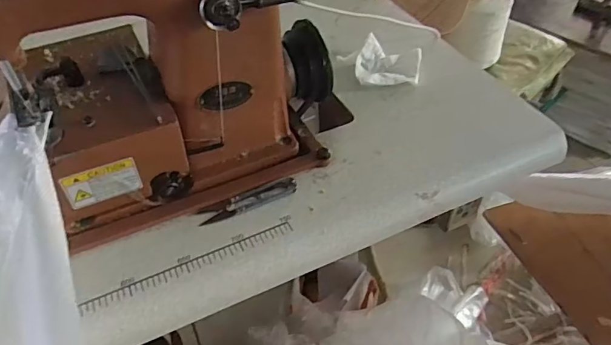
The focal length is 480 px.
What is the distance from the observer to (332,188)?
0.498 m

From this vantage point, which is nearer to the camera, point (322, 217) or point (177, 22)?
point (177, 22)

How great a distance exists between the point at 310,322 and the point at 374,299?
15.0 cm

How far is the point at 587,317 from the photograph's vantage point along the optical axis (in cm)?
60.9

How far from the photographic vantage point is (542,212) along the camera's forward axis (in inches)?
27.84

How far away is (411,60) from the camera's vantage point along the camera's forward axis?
0.637 metres

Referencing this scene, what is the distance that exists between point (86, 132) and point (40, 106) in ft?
0.164

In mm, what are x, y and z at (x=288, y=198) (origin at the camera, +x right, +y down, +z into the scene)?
(-17, 27, 486)

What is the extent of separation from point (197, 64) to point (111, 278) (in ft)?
0.668

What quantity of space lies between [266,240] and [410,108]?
0.251 metres

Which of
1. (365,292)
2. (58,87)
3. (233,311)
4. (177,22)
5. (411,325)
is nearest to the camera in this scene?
(177,22)

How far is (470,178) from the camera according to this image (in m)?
0.509

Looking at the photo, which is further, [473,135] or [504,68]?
[504,68]

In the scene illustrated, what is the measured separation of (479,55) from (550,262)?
0.598m

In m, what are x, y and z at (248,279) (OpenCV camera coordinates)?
(-0.051, 0.096, 0.431)

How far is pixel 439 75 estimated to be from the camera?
616 millimetres

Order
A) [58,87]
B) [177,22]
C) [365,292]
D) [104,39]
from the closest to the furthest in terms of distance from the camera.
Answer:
[177,22] < [58,87] < [104,39] < [365,292]

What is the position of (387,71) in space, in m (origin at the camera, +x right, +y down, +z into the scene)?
(0.107, -0.132, 0.632)

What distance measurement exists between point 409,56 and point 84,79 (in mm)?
399

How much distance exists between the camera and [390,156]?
52.2cm

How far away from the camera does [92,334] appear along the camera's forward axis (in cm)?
39.5

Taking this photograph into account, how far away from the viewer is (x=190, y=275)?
1.395 feet

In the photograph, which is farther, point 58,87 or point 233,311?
point 233,311
